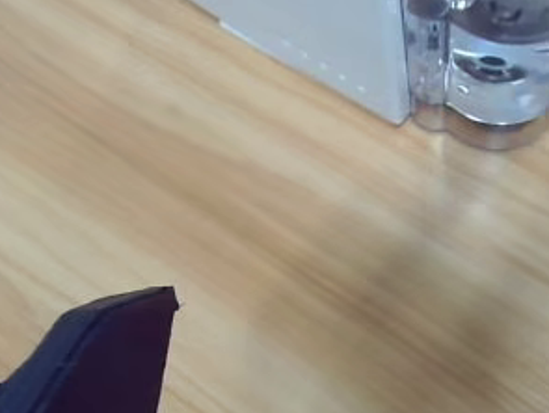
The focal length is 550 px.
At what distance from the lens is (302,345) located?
27.2cm

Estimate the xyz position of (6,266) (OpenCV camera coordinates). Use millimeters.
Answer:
(-144, 35, 334)

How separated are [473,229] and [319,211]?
81 mm

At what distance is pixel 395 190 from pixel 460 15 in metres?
0.10

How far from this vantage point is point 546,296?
0.812ft

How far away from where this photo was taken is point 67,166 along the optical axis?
0.35 m

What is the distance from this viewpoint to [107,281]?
0.31 metres

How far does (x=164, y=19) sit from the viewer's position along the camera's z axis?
36.9 cm

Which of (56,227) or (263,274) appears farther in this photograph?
(56,227)

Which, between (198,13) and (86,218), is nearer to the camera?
(86,218)

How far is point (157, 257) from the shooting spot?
0.31 m

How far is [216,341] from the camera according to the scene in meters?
0.28

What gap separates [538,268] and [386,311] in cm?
7.9

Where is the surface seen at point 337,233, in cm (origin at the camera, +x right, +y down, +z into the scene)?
(3.2, 1.3, 29.0)

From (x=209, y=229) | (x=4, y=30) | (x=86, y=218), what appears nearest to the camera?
(x=209, y=229)

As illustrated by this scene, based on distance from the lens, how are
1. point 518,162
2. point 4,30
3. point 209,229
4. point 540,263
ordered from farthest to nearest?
point 4,30 → point 209,229 → point 518,162 → point 540,263

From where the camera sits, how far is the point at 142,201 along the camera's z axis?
327mm

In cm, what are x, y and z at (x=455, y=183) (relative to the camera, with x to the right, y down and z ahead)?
(9.2, -1.3, 28.3)

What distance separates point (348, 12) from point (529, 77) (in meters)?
0.08

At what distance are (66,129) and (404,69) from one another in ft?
0.66

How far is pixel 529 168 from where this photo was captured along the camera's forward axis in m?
0.28

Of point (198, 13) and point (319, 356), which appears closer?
point (319, 356)
